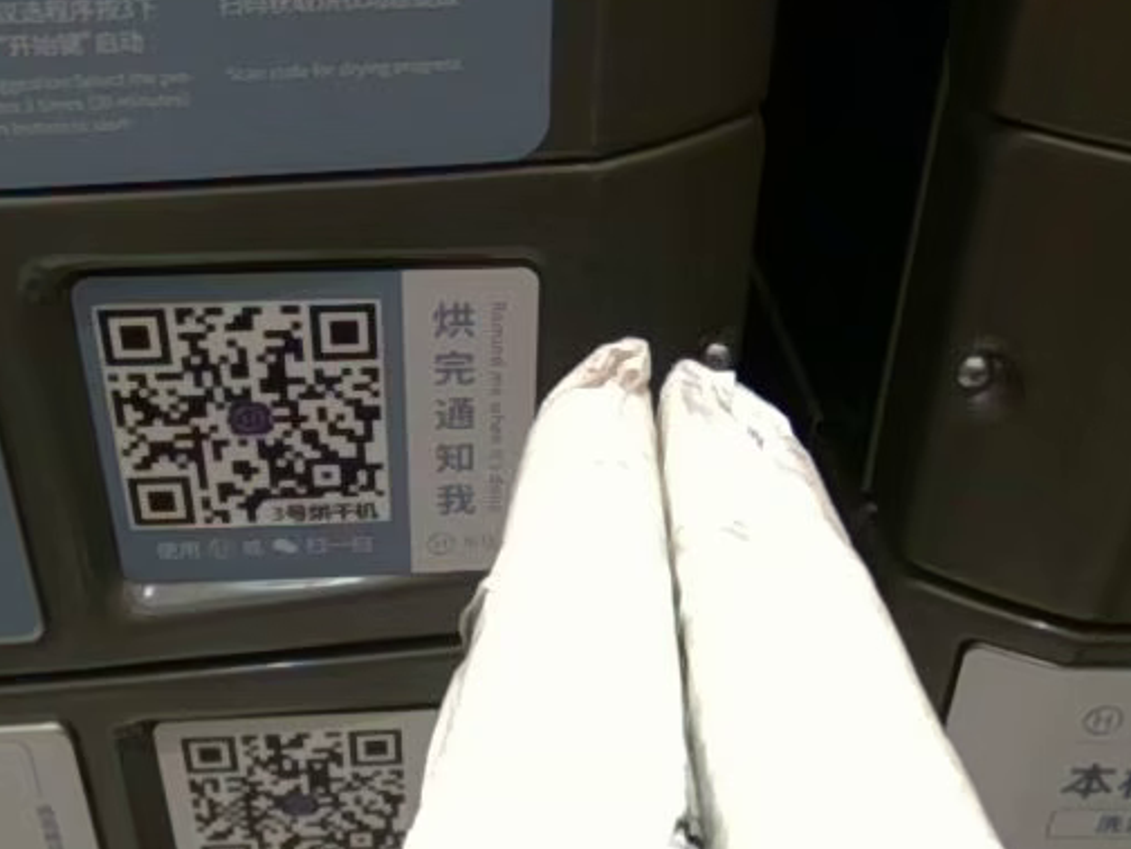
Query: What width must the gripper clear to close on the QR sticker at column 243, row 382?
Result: Roughly 2.5 inches
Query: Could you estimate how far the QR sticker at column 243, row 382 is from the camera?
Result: Roughly 12.9 inches
